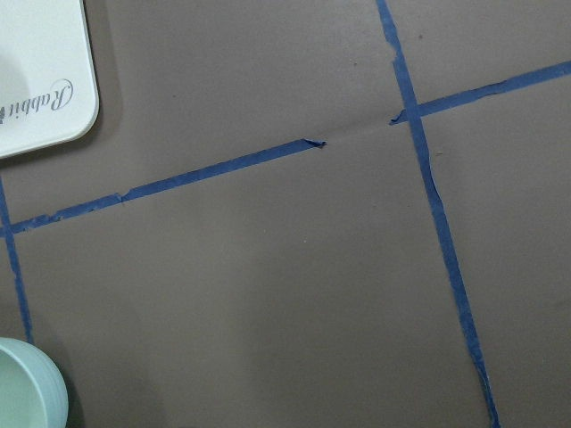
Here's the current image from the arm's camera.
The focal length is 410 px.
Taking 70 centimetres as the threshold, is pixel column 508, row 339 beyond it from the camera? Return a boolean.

False

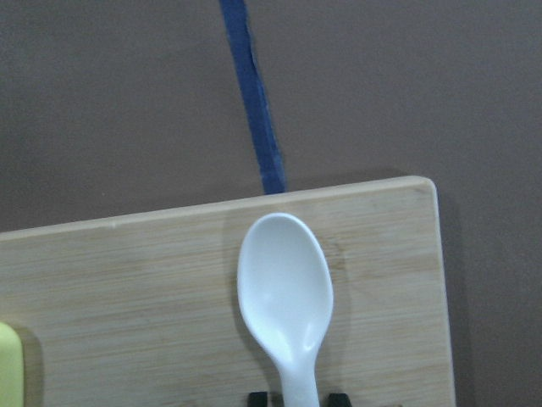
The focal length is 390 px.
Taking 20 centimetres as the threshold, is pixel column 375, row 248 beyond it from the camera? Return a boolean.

False

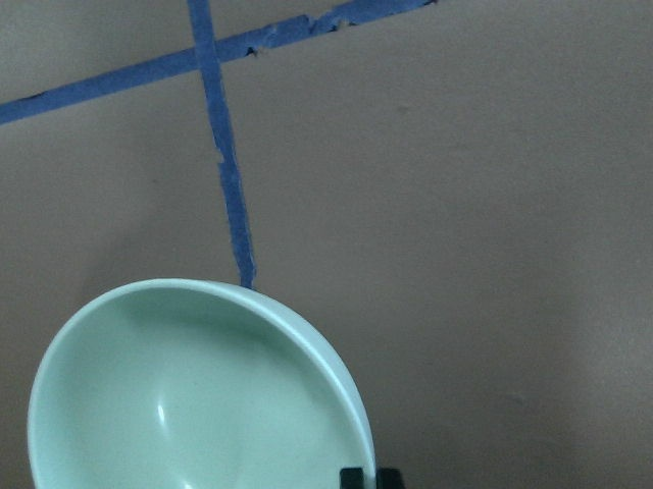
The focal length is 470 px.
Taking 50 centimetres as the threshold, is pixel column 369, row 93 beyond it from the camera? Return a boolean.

False

